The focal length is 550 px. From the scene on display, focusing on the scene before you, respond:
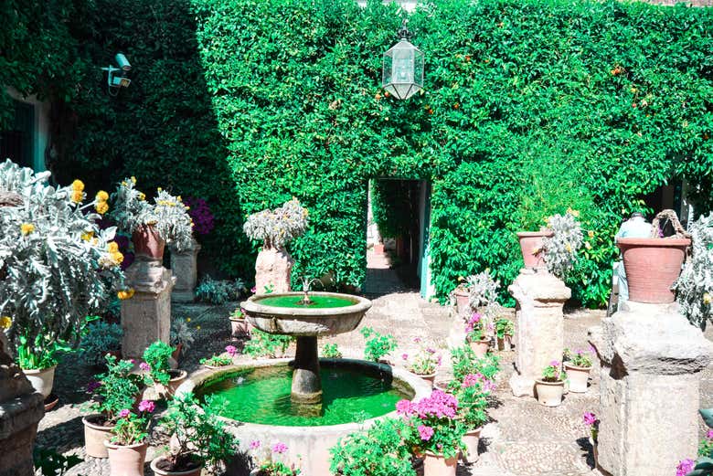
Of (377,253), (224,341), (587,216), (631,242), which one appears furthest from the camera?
(377,253)

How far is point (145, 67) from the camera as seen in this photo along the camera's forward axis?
9.70 meters

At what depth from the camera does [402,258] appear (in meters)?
16.0

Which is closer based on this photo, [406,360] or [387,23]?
[406,360]

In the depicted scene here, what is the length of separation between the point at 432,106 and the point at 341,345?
4878 millimetres

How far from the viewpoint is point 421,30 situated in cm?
990

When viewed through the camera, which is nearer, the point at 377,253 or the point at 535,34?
the point at 535,34

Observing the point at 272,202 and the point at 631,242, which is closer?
the point at 631,242

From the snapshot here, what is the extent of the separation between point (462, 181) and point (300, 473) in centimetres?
715

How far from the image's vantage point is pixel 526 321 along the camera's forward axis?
5.55 meters

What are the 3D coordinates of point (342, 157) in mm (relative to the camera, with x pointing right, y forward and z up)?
(-256, 9844, 1451)

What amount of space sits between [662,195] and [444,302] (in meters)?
8.38

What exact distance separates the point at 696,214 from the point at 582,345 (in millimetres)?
5087

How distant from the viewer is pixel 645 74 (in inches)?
379

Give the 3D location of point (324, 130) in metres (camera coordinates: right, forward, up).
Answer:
(-0.58, 9.84, 1.94)

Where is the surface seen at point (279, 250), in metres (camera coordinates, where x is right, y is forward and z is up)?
(-1.16, 8.23, -0.19)

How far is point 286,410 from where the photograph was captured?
4418 millimetres

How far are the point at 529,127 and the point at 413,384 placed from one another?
657 centimetres

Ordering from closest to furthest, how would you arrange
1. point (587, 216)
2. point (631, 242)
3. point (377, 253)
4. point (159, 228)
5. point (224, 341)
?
point (631, 242), point (159, 228), point (224, 341), point (587, 216), point (377, 253)

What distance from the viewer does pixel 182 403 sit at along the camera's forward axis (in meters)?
3.48

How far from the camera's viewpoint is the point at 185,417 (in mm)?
3387

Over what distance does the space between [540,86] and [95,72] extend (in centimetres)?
767

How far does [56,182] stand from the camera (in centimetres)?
930
